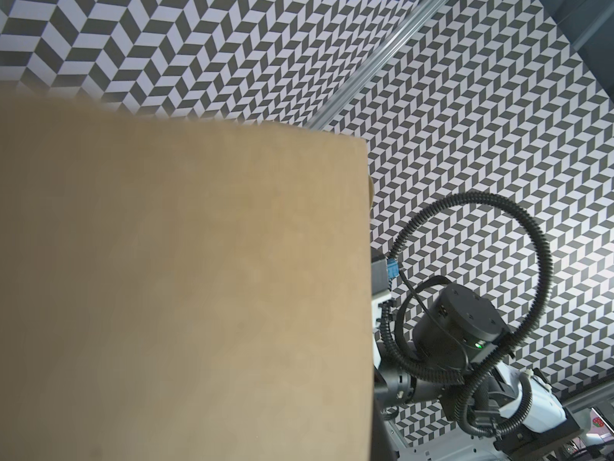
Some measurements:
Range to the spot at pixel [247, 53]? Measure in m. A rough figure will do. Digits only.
0.49

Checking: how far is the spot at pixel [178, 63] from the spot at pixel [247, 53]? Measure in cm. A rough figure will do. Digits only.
12

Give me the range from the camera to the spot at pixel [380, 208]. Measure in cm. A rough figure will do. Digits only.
73

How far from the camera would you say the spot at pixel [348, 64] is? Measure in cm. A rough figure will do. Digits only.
66

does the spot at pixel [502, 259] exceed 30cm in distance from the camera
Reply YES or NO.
YES

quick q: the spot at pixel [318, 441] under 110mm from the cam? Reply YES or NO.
YES

